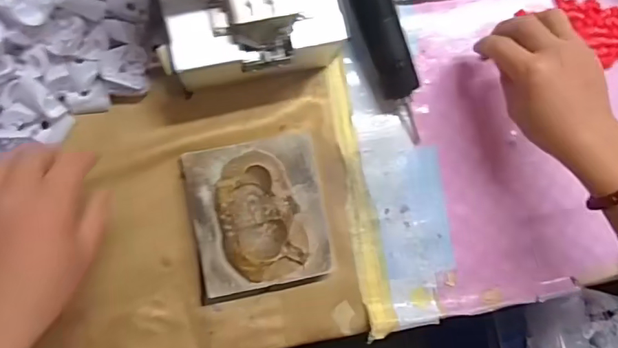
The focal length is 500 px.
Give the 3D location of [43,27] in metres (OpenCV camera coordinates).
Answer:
(-0.192, -0.106, 0.359)

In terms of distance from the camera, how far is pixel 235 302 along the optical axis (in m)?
0.41

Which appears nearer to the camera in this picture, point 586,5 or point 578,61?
point 578,61

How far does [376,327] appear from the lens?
1.379 ft

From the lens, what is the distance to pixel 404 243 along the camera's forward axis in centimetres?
43.1

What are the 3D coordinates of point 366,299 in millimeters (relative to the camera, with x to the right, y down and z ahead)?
(49, 107, 425)

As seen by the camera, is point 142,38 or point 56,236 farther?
point 142,38

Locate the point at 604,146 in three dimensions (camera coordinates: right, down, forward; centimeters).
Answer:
(20.9, -2.0, 35.1)

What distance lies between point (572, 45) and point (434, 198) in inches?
6.28

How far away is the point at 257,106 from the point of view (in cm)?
42.5

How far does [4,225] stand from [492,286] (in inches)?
14.78

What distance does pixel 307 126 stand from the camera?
0.42 metres

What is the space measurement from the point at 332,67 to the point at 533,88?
0.16 meters

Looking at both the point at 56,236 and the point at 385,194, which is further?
the point at 385,194

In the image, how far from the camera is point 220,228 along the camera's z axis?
38.8 centimetres

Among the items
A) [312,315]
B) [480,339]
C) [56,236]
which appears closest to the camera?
[56,236]

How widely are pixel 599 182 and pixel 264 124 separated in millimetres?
257

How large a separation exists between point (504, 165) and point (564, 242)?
0.299ft

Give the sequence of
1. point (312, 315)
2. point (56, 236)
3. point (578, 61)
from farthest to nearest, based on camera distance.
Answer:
point (312, 315) > point (578, 61) > point (56, 236)

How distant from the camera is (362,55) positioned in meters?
0.42

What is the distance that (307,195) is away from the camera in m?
0.40

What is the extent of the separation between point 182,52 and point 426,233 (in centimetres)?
25.0

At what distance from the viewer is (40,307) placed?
281mm
